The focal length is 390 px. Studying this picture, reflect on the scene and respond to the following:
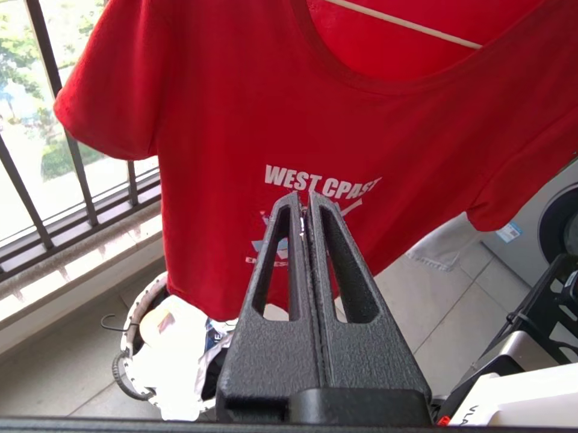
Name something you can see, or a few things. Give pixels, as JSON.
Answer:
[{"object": "garment", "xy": [243, 109]}, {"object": "laundry basket", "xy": [124, 372]}]

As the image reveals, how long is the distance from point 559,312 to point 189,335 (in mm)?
790

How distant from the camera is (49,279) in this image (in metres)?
1.051

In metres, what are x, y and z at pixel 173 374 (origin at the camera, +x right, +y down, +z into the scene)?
(-0.289, 0.392, 0.950)

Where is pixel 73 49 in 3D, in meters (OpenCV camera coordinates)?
(-0.409, -0.316, 0.719)

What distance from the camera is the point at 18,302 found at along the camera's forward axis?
99.6 cm

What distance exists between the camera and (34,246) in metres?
1.023

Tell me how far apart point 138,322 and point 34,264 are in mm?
326

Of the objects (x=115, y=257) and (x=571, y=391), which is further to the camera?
(x=115, y=257)

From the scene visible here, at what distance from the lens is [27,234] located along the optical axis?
3.372 feet

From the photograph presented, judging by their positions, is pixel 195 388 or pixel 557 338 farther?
pixel 195 388

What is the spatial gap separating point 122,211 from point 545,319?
3.404 feet

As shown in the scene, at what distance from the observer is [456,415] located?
1.678ft

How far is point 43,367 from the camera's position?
115.3cm

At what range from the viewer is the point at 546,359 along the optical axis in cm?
56.1

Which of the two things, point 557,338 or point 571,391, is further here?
point 557,338

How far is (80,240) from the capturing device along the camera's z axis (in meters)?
1.080

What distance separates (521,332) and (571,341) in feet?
0.389
